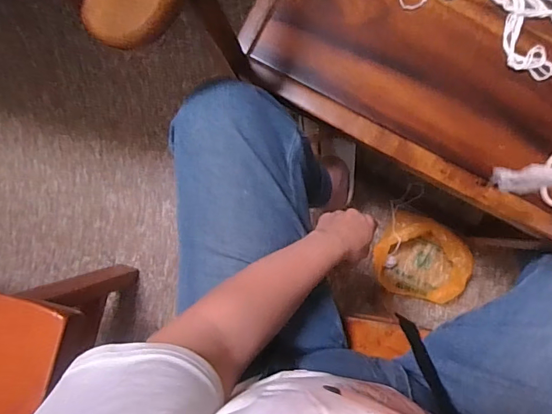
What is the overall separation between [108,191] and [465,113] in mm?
896

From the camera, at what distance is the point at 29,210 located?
46.19 inches

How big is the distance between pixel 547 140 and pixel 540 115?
0.033 meters

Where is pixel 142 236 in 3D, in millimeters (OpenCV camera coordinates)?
(-344, 77, 1098)

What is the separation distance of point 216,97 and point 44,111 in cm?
94.6

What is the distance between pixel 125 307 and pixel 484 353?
0.905 m

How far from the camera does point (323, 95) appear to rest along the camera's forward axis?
573 mm

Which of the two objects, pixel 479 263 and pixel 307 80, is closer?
pixel 307 80

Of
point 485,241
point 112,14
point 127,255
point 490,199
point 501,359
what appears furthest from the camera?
point 127,255

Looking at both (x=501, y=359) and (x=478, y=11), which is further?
(x=478, y=11)

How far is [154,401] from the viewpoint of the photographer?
0.823 ft

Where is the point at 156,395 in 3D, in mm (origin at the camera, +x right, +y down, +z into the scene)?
(-73, 115, 255)

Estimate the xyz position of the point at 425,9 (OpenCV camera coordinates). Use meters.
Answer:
(0.196, -0.259, 0.557)

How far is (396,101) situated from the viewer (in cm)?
56.0

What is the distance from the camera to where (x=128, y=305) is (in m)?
1.119

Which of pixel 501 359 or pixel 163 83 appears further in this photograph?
pixel 163 83

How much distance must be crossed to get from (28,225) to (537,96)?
1.215 metres

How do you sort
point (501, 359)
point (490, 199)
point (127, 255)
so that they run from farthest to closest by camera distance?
point (127, 255) → point (490, 199) → point (501, 359)

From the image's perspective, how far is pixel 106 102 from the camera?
112.9 centimetres

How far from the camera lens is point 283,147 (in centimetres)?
48.1

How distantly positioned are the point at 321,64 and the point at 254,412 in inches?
18.67

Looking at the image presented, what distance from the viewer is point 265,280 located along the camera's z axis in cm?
38.9

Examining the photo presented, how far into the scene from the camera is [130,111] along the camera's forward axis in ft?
3.623
